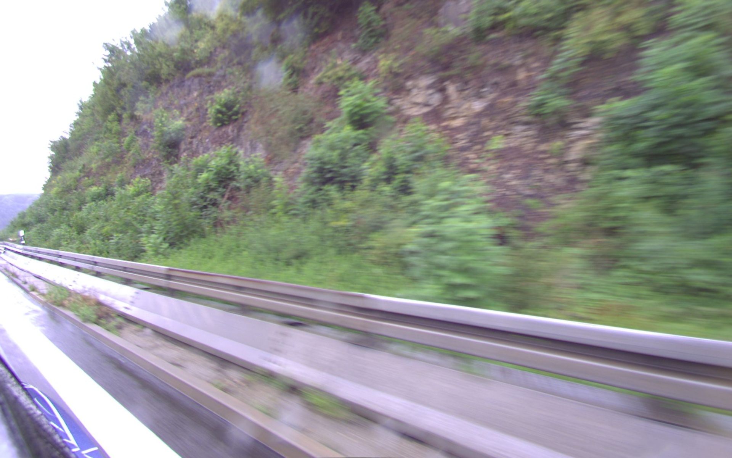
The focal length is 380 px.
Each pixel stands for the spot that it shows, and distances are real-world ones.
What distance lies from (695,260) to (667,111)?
2459 mm

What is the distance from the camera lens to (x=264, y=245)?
8.71 m

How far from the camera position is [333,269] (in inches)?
244

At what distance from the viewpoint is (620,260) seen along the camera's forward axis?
550 cm

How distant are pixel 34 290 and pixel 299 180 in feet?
22.8

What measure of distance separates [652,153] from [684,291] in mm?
2510

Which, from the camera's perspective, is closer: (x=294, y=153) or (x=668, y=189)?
(x=668, y=189)

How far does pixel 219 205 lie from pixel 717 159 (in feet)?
41.9

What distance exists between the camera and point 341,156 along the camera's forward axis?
9.35 m

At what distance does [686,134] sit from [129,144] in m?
32.1

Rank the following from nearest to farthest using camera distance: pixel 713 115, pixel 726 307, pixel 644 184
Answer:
pixel 726 307 < pixel 644 184 < pixel 713 115

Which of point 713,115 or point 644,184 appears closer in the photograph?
point 644,184

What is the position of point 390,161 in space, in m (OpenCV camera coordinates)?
(0.72, -1.52, 8.96)

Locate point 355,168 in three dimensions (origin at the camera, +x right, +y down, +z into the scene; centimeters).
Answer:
(-13, -142, 937)

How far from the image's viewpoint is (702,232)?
4511 mm

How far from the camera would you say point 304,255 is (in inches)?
296

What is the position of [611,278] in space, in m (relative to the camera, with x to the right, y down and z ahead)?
(3.32, 0.64, 5.02)

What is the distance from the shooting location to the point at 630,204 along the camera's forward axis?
18.7 ft

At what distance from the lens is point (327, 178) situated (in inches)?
382

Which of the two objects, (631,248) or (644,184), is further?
(631,248)

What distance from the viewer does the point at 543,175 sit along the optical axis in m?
7.42

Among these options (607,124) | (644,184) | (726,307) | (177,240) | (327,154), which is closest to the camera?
(726,307)

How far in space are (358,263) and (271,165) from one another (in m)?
6.67
